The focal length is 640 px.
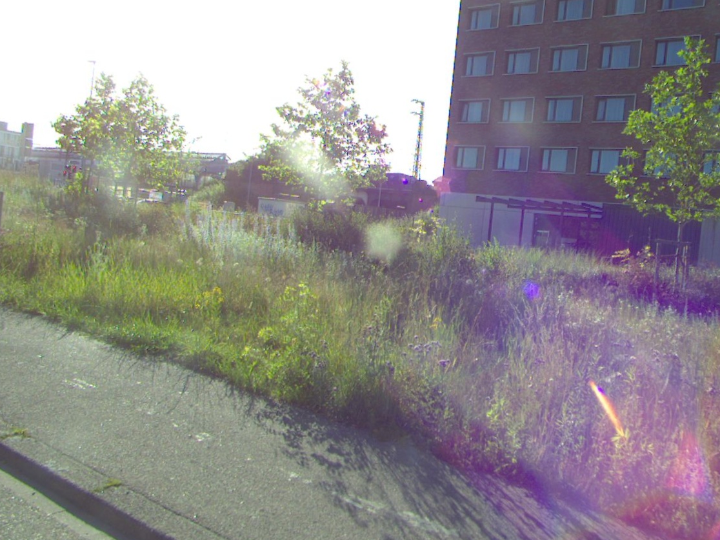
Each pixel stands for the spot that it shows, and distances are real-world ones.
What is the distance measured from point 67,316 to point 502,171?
35.3m

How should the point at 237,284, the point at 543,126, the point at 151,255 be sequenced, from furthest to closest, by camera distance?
the point at 543,126, the point at 151,255, the point at 237,284

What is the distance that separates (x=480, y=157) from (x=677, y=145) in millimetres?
30424

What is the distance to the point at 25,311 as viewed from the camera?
7775 mm

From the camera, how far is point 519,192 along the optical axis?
3907 centimetres

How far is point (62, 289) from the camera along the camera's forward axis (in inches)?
345

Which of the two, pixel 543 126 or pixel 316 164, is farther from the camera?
pixel 543 126

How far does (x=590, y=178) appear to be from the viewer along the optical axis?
118 ft

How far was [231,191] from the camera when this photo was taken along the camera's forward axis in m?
81.9

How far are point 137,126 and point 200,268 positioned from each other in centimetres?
1666

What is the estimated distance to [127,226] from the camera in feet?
49.8

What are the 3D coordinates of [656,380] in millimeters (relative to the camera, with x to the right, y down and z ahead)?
(2525, 916, 5158)

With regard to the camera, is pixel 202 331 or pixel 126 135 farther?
pixel 126 135

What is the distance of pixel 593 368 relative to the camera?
17.5 ft

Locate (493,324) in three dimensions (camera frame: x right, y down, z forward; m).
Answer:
(1.68, 0.67, 7.83)

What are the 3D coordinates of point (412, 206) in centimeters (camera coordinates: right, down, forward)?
(546, -626, 6477)

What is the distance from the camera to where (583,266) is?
47.6ft

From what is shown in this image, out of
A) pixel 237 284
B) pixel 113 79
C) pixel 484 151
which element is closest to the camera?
pixel 237 284

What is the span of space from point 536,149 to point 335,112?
24923 mm

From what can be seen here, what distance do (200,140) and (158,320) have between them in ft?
120

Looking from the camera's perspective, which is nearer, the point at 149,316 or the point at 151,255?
the point at 149,316

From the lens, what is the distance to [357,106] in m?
18.9

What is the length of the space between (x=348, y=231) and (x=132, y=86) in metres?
13.1
